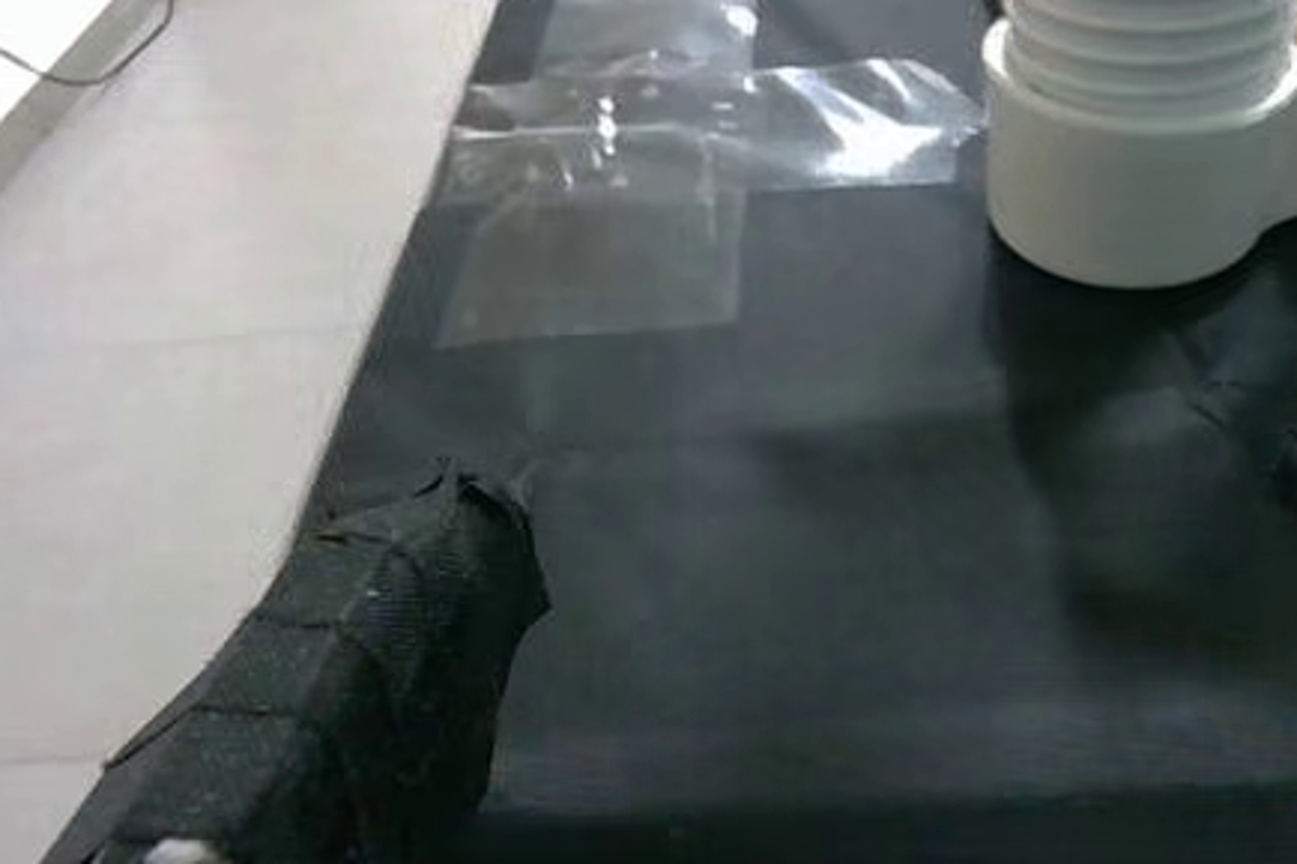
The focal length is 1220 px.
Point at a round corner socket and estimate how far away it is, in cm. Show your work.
Location: (1104, 198)
Edge pixels: (991, 146), (1278, 186)
Size in pixels = sqrt((1278 - 991)^2 + (186 - 146)^2) = 290 px
True size ≈ 5.1 cm
Distance = focal length * true size / size in pixels = 1220 * 5.1 / 290 = 21.5 cm
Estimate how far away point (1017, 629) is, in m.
0.167
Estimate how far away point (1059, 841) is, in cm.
14.6
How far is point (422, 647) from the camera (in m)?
0.079
